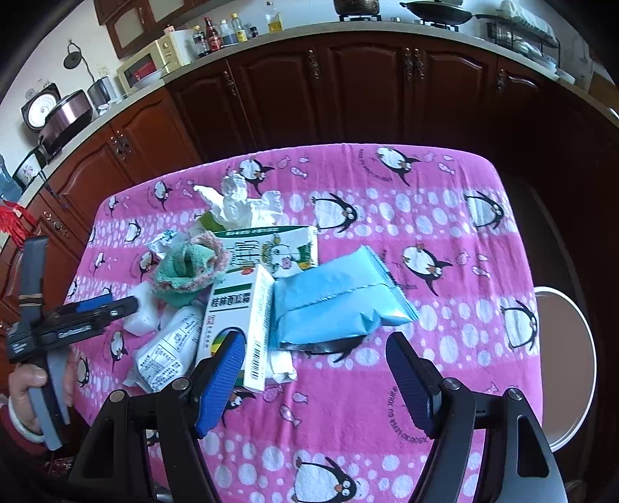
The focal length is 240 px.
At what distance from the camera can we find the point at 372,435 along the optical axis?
15.4 centimetres

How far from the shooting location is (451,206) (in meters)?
0.243

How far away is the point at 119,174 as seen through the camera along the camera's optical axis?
27.82 inches

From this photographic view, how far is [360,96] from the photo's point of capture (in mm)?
824

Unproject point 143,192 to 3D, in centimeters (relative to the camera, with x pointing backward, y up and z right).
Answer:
(-36.4, 16.3, -33.0)

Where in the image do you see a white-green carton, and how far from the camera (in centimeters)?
[236,321], 17.5 centimeters

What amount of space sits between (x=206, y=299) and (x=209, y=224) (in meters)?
0.107

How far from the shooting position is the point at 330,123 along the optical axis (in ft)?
3.197

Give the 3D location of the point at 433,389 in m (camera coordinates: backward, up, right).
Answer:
(-0.068, -0.040, 0.042)

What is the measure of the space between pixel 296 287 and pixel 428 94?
1.103m

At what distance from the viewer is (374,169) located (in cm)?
27.2

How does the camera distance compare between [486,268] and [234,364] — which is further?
[486,268]

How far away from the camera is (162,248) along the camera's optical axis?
27.2cm

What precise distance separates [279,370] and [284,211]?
0.195 metres

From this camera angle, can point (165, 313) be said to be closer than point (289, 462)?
No

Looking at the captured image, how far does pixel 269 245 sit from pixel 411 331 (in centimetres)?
15.1

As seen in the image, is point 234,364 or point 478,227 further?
point 478,227

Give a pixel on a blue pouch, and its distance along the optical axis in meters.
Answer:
[336, 302], 0.175 meters

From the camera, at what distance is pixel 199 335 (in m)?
0.192

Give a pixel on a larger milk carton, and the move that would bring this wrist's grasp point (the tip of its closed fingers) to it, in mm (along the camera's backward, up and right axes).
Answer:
(271,247), offset (-90, 62, -39)
